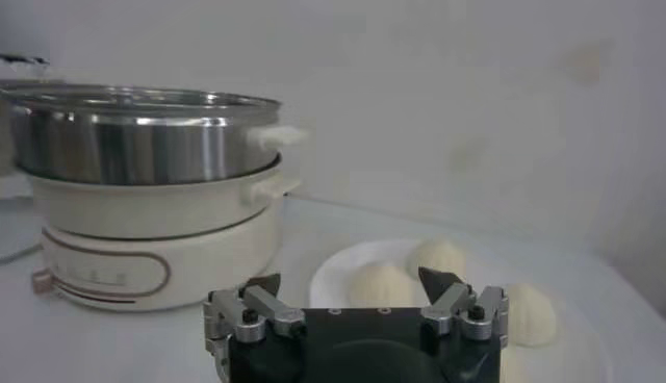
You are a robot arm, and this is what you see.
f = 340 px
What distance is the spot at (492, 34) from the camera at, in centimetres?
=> 56.4 centimetres
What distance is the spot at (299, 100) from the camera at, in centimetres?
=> 70.8 centimetres
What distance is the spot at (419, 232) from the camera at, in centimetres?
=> 64.2 centimetres
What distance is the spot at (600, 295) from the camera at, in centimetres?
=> 49.6 centimetres
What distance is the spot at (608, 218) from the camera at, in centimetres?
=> 58.9 centimetres
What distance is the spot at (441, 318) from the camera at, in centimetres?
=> 14.8 centimetres
